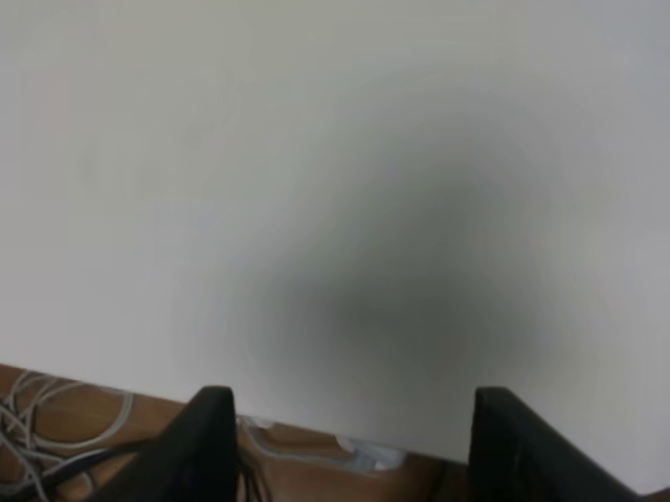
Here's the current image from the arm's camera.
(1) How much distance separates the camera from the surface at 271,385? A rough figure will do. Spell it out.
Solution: Three hundred two millimetres.
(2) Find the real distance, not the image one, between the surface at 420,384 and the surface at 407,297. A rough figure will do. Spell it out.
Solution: Forty-two millimetres.
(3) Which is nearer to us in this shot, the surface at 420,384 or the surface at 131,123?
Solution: The surface at 420,384.
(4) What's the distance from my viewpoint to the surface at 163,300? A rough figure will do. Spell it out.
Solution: Three hundred sixteen millimetres.
